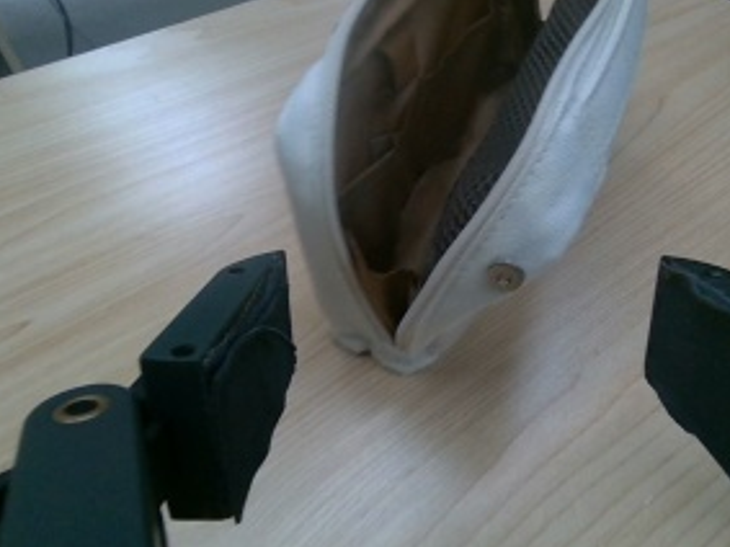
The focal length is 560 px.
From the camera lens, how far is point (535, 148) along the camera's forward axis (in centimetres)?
14.0

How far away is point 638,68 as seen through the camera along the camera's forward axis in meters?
0.343

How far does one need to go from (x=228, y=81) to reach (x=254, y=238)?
0.130m

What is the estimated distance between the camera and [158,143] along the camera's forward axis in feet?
1.017

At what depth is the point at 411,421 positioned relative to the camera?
205mm

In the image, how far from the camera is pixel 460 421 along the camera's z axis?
20.4 cm

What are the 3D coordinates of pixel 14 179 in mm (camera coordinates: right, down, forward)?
(-174, -47, 295)

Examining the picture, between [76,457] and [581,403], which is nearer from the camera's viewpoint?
[76,457]

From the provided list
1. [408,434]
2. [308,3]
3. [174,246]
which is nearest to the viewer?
[408,434]

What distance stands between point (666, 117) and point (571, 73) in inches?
8.16

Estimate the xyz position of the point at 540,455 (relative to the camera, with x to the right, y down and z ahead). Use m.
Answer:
(0.063, 0.065, 0.194)

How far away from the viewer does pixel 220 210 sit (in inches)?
10.89

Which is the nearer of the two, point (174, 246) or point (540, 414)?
point (540, 414)

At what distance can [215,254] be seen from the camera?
10.22 inches

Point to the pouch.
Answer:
[475, 156]

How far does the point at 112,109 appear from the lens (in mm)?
329

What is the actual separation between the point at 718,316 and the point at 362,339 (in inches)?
5.57

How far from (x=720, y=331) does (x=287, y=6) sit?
389 millimetres
